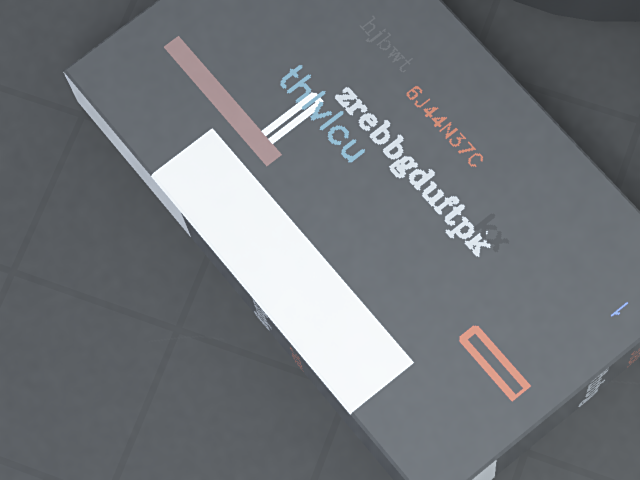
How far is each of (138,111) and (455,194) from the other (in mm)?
88

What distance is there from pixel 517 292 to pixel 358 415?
0.169 ft

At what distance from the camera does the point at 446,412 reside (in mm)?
461

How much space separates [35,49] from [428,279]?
138mm

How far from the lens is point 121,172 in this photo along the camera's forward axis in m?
0.513

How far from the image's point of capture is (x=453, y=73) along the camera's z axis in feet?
1.611

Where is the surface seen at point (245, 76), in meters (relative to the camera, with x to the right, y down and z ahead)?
(-0.020, -0.044, 0.495)

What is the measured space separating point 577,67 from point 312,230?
9.3cm

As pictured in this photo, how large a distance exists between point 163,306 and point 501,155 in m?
0.100

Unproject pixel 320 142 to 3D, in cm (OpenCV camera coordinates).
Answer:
(0.0, -2.6, 48.7)

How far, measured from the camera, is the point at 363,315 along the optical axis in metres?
0.471

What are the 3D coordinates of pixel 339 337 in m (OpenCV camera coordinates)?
(0.005, 0.025, 0.469)

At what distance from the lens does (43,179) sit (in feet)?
1.686

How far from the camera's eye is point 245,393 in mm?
490

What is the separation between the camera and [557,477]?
1.564ft

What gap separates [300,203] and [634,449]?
0.108 m

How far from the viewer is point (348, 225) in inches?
18.86

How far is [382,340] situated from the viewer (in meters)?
0.468
